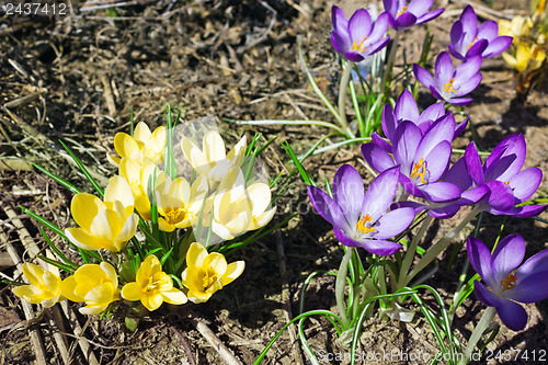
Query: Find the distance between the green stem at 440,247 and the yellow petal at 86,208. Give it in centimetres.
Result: Best guess: 21.2cm.
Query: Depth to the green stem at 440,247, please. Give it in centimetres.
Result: The depth is 39.7cm.
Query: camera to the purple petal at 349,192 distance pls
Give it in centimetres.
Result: 37.7cm or so.
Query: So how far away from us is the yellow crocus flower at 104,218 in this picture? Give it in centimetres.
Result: Approximately 34.1cm.
